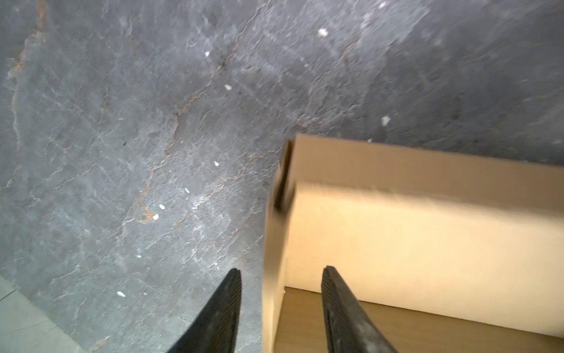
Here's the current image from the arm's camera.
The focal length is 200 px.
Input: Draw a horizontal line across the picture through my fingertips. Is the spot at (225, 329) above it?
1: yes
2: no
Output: 2
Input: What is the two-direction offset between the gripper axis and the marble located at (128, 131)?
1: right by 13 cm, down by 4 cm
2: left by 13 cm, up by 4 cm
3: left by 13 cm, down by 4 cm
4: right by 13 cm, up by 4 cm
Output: 2
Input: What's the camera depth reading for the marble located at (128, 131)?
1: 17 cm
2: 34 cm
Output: 1
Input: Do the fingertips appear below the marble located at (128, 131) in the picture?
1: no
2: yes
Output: 2
